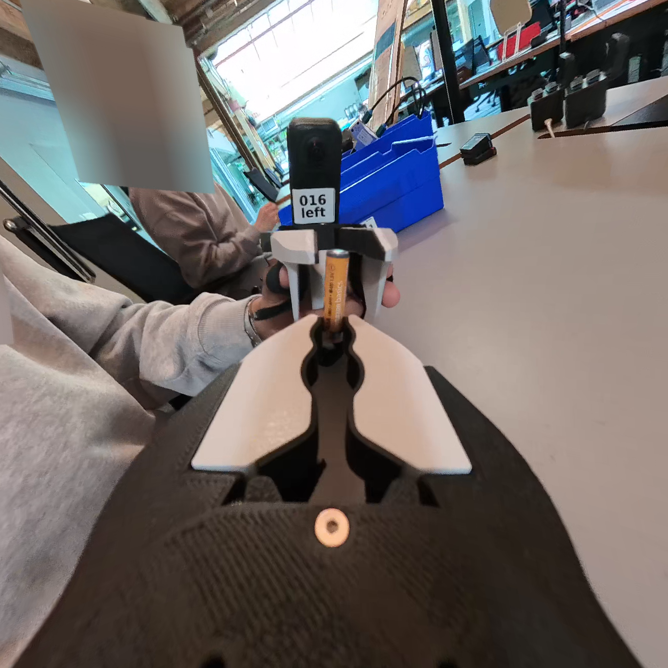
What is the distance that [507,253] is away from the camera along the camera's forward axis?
0.29 m

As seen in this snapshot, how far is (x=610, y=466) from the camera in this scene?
131mm

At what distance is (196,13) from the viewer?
4.13 metres

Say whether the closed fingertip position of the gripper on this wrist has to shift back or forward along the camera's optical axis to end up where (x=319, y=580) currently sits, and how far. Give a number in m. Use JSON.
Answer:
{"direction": "back", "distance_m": 0.101}

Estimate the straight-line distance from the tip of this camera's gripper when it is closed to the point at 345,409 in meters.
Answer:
0.11

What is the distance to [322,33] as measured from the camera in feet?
15.98

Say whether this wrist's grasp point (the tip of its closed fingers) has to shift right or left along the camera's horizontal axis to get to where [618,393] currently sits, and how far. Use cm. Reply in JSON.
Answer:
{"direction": "right", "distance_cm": 15.3}

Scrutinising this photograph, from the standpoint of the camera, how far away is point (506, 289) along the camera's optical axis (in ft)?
0.82

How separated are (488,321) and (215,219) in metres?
0.93

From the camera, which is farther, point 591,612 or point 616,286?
point 616,286

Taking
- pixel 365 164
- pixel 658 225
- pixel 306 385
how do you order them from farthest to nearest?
pixel 365 164 > pixel 658 225 > pixel 306 385

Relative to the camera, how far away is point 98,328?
32.0cm

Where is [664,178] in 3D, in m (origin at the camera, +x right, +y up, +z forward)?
(0.312, 0.147, 0.265)

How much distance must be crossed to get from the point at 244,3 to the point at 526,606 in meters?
6.83

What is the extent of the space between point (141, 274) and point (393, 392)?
1.05m

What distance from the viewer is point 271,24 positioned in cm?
479.1

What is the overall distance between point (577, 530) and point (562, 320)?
0.451 feet

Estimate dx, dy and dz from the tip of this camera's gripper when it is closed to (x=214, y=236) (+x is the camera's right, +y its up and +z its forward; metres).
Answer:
(-0.382, 0.306, 0.753)

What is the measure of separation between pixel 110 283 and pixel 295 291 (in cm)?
386.8

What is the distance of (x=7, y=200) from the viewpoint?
523 millimetres

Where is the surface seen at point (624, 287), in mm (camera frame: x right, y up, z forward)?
(205, 33, 198)

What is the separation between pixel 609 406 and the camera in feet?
0.49

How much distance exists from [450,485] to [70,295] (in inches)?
16.11

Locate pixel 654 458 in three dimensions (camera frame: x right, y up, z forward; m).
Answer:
(0.143, -0.056, 0.125)

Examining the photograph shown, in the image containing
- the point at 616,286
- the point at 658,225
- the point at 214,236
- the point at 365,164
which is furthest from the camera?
the point at 214,236

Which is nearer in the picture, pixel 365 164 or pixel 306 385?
pixel 306 385

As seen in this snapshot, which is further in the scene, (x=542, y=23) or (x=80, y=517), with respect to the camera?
(x=542, y=23)
